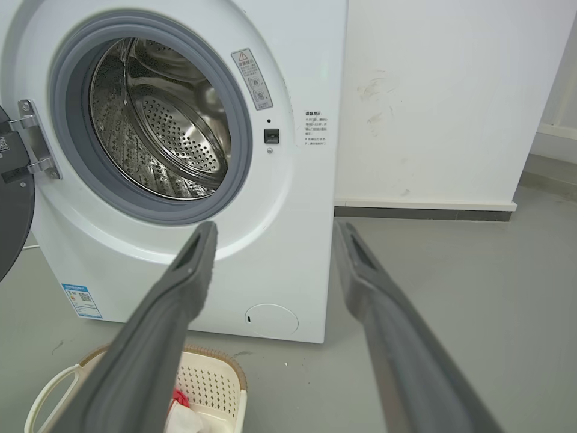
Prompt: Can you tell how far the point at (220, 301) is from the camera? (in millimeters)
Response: 617 mm

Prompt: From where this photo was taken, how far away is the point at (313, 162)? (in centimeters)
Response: 43.7 cm

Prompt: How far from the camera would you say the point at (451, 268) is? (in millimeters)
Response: 906 mm

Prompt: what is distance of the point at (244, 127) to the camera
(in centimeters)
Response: 43.8 cm

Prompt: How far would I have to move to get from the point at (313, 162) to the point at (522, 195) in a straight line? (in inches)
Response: 49.3 in

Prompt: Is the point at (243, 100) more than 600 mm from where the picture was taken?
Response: No

